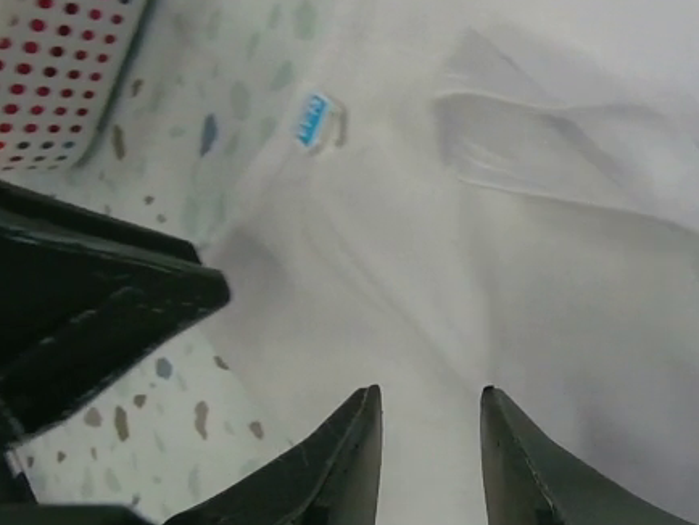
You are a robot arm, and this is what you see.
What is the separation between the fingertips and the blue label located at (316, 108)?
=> Around 6.4 in.
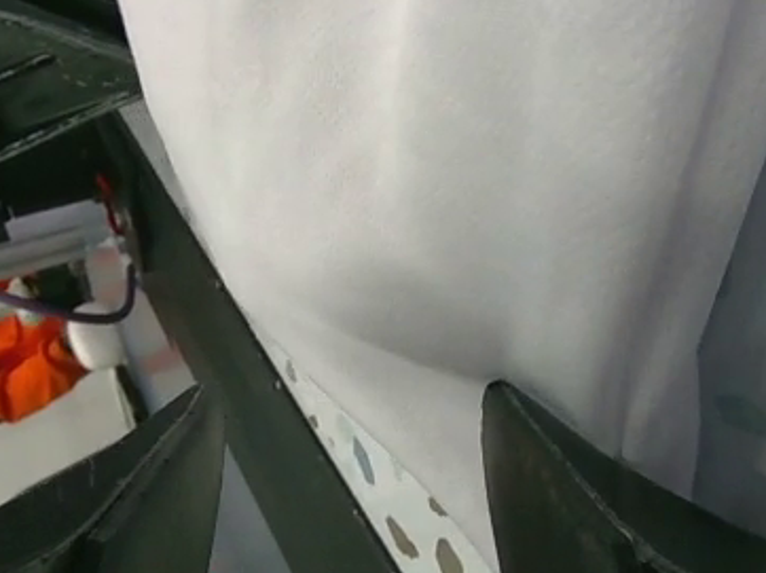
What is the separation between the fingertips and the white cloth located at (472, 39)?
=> Around 2.7 in.
